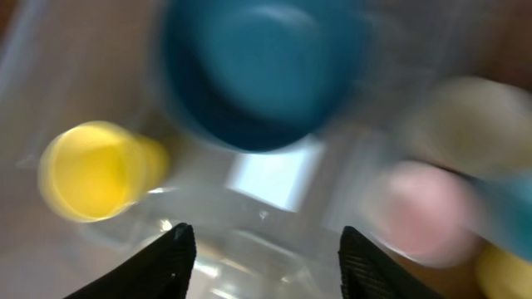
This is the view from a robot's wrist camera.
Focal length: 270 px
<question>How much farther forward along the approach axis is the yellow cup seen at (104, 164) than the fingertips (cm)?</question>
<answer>13.7 cm.</answer>
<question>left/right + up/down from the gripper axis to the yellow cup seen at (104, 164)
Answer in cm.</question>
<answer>14.2 cm left and 4.0 cm down.</answer>
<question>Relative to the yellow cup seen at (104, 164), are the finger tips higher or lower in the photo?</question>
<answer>Lower.</answer>
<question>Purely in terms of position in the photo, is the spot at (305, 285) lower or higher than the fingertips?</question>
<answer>Lower.</answer>
